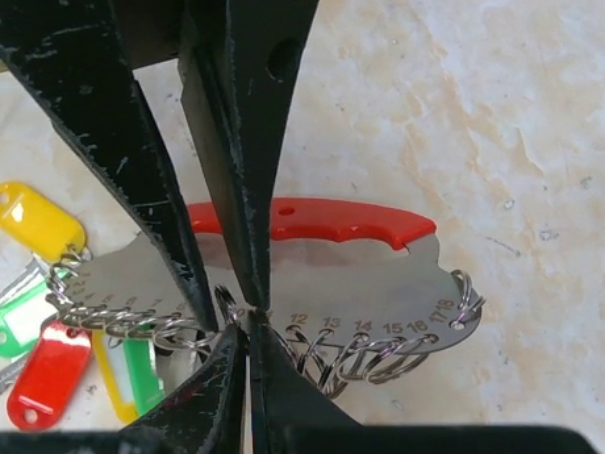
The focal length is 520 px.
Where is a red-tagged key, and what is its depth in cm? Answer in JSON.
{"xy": [59, 357], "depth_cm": 21.2}
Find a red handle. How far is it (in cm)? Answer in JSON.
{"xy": [325, 225], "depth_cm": 18.9}
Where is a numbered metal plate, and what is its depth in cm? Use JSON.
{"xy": [407, 298], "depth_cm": 15.2}
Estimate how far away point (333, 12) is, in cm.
26.4
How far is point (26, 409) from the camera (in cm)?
20.9
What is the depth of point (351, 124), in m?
0.254
